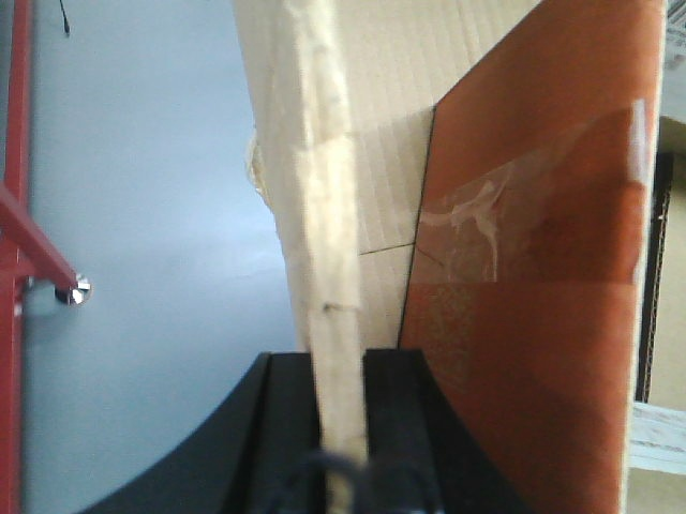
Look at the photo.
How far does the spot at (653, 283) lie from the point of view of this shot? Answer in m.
0.297 m.

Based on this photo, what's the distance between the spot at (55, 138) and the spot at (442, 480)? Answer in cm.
Straight line: 115.7 cm.

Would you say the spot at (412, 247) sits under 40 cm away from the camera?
yes

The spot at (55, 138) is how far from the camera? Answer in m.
Roughly 1.060 m.

